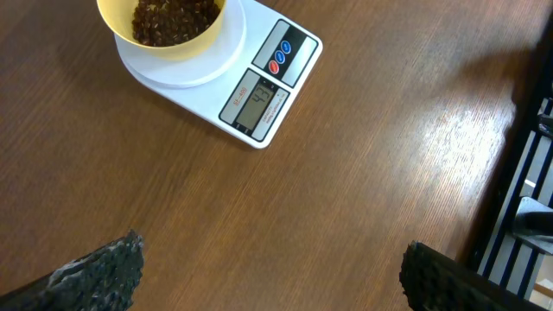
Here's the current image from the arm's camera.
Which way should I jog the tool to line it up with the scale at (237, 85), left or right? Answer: That's left.
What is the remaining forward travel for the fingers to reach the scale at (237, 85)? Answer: 0.243 meters along the approach axis.
